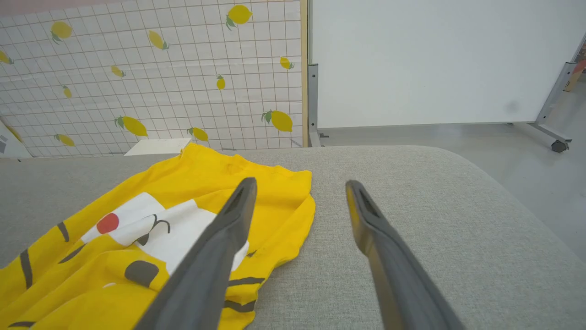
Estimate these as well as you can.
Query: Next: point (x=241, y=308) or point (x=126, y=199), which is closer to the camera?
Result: point (x=241, y=308)
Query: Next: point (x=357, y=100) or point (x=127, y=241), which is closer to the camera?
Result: point (x=127, y=241)
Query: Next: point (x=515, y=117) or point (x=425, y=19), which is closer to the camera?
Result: point (x=425, y=19)
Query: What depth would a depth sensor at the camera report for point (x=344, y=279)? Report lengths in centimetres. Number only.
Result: 19.9
